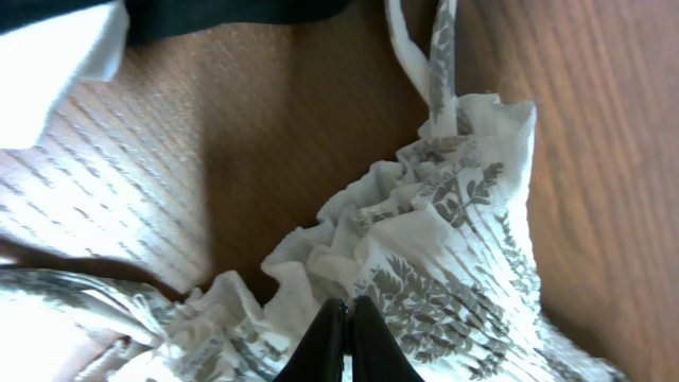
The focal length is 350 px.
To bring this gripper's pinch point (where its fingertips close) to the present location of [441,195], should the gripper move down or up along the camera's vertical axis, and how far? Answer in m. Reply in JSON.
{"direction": "up", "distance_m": 0.033}

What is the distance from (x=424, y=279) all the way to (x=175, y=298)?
3.58 inches

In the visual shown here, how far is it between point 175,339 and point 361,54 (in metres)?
0.12

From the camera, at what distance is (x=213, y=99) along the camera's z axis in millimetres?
117

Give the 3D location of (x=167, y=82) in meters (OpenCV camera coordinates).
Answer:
(-0.057, -0.036, 0.111)

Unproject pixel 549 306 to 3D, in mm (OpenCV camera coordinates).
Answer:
(125, 68, 205)

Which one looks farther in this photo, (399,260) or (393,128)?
(393,128)

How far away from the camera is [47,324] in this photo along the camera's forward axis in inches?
4.41

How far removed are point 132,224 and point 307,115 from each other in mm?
72

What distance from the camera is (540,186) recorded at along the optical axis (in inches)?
7.12

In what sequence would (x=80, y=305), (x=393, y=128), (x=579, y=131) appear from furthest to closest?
(x=579, y=131) > (x=393, y=128) > (x=80, y=305)

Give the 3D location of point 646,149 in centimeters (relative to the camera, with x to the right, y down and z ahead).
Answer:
(18.4, -2.6, 20.6)

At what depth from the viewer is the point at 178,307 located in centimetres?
12.5

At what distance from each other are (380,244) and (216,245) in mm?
61

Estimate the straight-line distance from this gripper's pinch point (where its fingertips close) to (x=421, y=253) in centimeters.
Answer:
3.7

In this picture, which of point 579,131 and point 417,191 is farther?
point 579,131

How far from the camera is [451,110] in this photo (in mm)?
132

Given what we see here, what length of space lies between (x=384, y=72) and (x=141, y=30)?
8.4 cm

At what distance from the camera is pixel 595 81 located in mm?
178

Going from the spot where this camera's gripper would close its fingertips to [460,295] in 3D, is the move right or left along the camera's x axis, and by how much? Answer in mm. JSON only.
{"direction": "right", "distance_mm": 43}

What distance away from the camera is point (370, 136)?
0.14 meters

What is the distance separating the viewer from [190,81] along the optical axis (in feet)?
0.37

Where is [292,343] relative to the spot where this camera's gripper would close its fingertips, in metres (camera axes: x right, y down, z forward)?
(-0.016, 0.017, 0.020)

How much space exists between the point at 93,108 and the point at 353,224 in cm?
9.3

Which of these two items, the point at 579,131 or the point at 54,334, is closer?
the point at 54,334

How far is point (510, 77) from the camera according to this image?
159mm

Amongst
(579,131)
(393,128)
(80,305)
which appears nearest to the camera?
(80,305)
